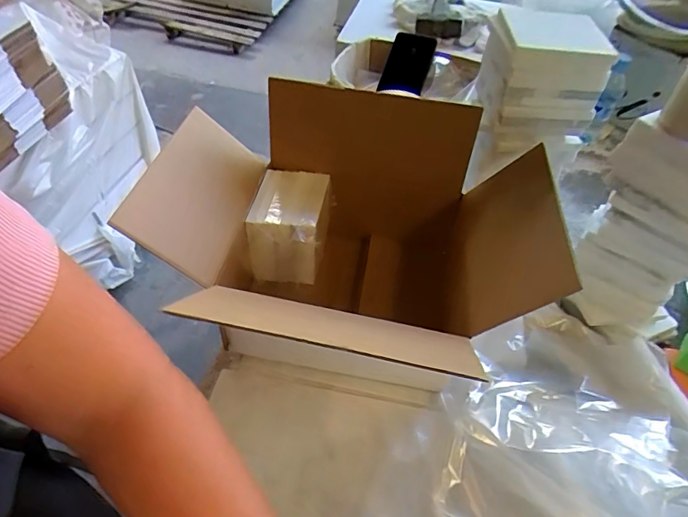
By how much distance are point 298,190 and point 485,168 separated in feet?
0.732

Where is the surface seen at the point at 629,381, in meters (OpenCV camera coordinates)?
(0.299, 0.129, 0.485)

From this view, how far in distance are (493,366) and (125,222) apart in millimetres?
391

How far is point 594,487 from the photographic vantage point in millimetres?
389

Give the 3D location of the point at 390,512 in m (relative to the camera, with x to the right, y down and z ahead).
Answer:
(0.043, 0.235, 0.429)

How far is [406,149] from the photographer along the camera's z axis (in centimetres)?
58.2

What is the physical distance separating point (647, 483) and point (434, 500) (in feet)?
0.576

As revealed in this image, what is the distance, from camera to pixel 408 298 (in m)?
0.653

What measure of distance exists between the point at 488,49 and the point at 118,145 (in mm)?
1178

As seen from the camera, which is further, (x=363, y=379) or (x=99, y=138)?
(x=99, y=138)

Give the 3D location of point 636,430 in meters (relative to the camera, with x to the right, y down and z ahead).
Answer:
(0.266, 0.156, 0.422)

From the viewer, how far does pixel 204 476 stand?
0.953ft

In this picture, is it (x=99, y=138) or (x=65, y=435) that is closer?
(x=65, y=435)

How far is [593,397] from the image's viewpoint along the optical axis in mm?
463

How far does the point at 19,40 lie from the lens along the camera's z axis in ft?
3.011

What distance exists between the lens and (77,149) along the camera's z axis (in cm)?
123.0

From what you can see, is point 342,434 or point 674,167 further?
point 342,434

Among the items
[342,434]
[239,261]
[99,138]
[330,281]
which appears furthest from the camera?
[99,138]

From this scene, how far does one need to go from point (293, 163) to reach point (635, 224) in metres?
0.376

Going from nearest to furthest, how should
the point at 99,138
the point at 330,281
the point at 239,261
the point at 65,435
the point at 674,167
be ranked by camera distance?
the point at 65,435
the point at 674,167
the point at 239,261
the point at 330,281
the point at 99,138

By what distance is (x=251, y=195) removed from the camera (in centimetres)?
53.8

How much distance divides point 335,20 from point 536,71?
1439mm

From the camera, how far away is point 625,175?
1.426ft
